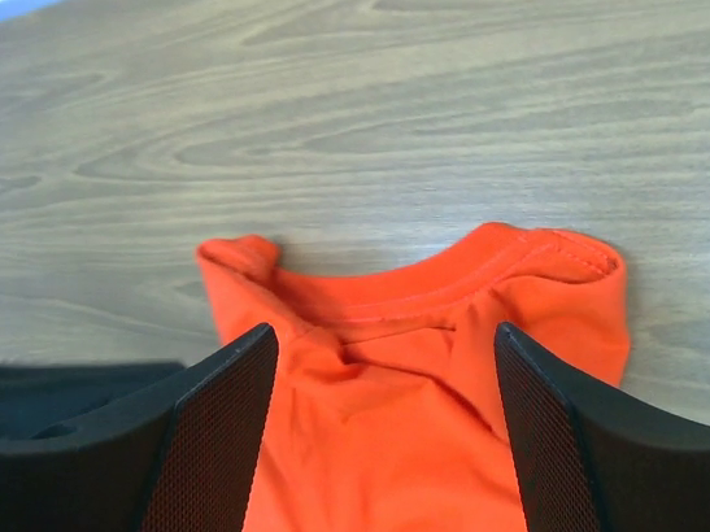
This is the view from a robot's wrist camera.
> Robot, is the orange cloth at pixel (x=387, y=471) under 30 cm from your finger tips?
yes
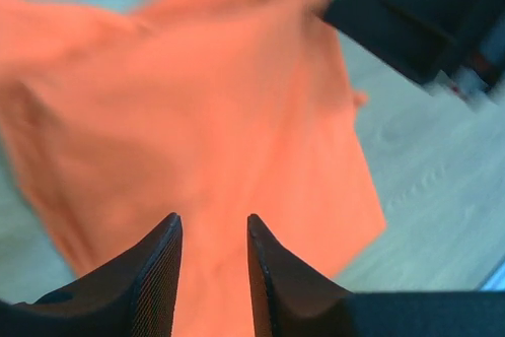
> Robot, is the orange cloth at pixel (x=204, y=105) under 15 cm from your finger tips?
yes
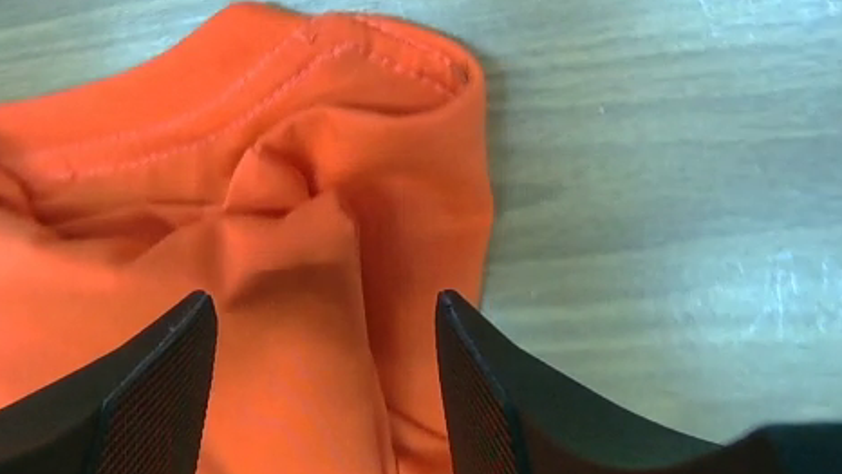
> Robot, is the orange cloth at pixel (x=286, y=165) under 2 cm from your finger tips?
no
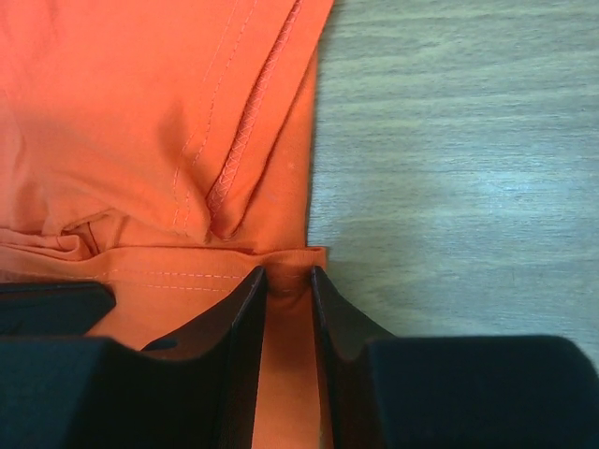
> Robot, is the orange cloth at pixel (x=156, y=117) under 10 cm from your finger tips?
yes
